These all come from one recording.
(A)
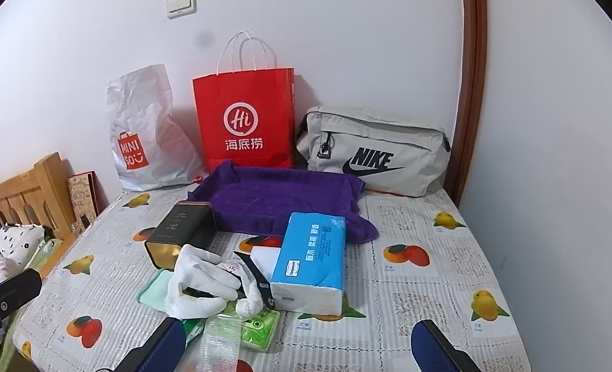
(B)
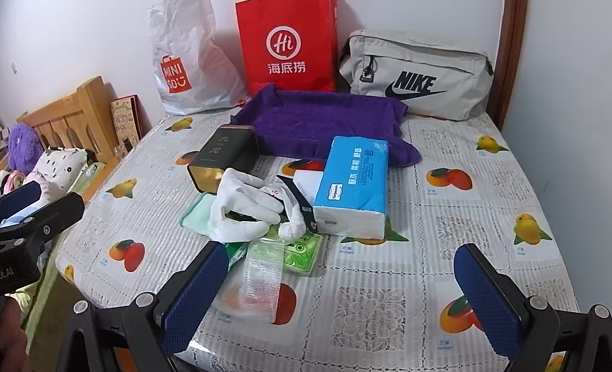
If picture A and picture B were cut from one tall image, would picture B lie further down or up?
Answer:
Down
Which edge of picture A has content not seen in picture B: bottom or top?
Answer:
Top
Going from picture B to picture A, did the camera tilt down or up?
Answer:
Up
